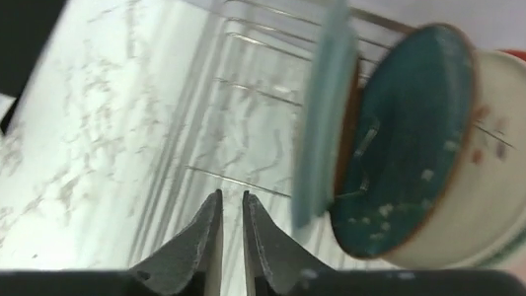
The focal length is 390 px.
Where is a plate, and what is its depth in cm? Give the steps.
Location: (413, 130)
Edges: (376, 256), (441, 23)
Size in the image = sqrt((441 - 376)^2 + (256 - 23)^2) = 242 px
Real size: about 19.7 cm
Depth = focal length * real size / size in the image = 390 * 19.7 / 242 = 31.7 cm
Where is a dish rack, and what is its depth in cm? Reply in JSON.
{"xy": [230, 143], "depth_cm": 45.2}
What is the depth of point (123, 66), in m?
0.457
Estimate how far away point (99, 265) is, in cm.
40.1
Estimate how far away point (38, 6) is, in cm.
45.5
